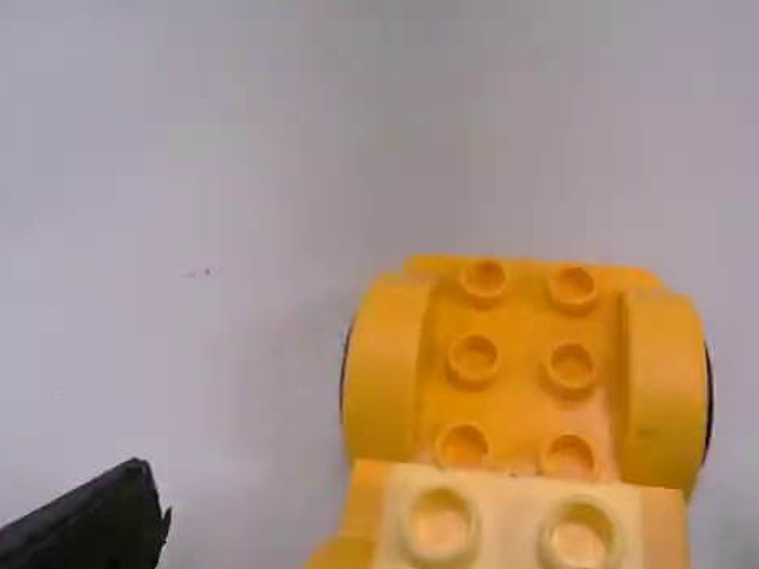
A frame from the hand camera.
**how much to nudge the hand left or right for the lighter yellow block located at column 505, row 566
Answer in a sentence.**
The horizontal offset in the image from the tool tip to the lighter yellow block located at column 505, row 566 is 4 millimeters right.

